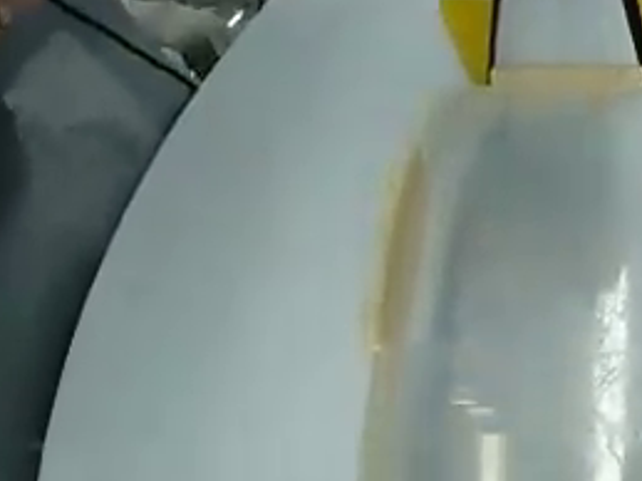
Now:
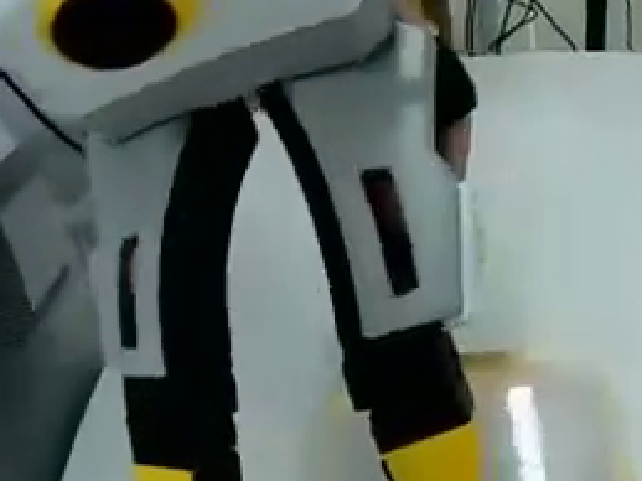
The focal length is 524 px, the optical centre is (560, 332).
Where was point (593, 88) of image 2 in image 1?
hidden
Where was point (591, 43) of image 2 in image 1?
out of view
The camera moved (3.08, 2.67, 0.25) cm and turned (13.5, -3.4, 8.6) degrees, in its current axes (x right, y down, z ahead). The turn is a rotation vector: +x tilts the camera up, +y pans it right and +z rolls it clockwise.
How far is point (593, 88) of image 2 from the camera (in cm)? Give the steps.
In image 1: hidden, so can't triangulate
Depth ~ 50.9 cm
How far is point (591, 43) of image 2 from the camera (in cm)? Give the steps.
In image 1: out of view, so can't triangulate
Depth ~ 81.4 cm
